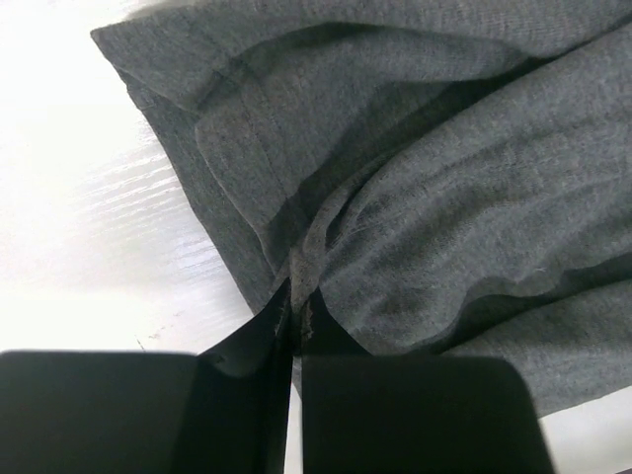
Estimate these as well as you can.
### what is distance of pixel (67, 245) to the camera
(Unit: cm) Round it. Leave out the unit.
14

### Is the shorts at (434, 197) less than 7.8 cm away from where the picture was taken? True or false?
False

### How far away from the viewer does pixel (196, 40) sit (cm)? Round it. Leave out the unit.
10

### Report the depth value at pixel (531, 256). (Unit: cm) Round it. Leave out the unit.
15

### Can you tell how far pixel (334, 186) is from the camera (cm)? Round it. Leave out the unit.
13

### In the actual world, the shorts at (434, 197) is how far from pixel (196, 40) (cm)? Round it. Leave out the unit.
9

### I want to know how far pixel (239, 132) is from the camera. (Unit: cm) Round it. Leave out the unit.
12

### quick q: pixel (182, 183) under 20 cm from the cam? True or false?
True

